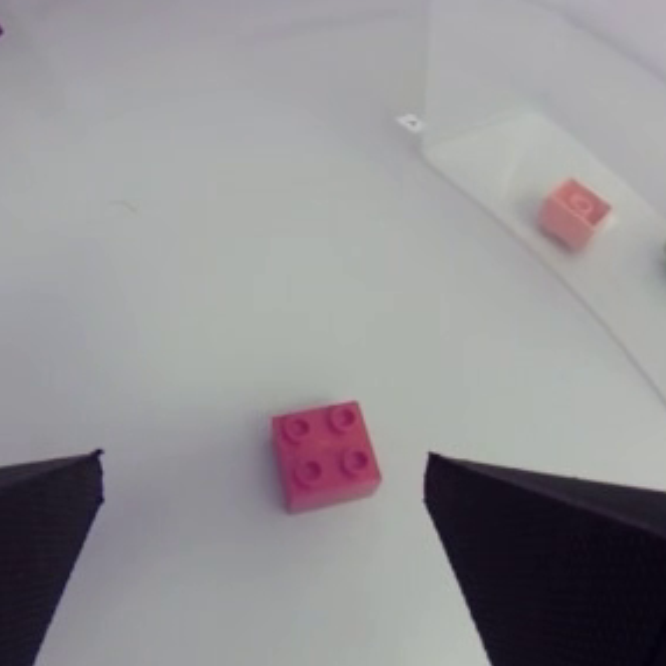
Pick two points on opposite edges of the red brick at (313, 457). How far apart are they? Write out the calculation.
Actual size ≈ 3.3 cm
Opposite edges: (276, 467), (371, 443)
Apparent size = √((371 − 276)² + (467 − 443)²) = 98 px
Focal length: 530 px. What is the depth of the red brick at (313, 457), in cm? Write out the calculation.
Distance = focal length × actual size ÷ apparent size = 530 × 3.3 ÷ 98 = 17.8 cm
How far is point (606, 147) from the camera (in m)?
0.179
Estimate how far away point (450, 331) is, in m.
0.226
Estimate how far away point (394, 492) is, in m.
0.186
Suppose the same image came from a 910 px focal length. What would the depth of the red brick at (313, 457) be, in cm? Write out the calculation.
Distance = focal length × actual size ÷ apparent size = 910 × 3.3 ÷ 98 = 30.6 cm
